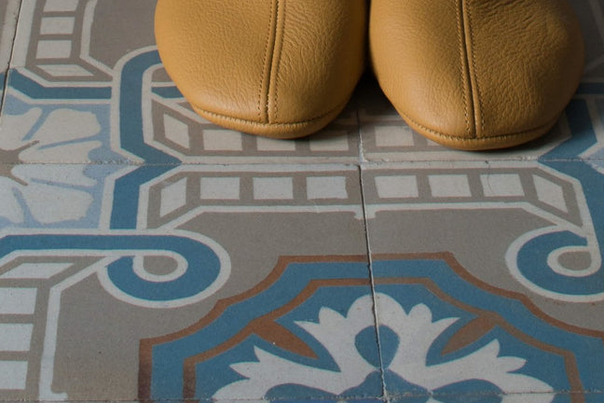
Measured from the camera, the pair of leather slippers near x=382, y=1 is 818 mm away.
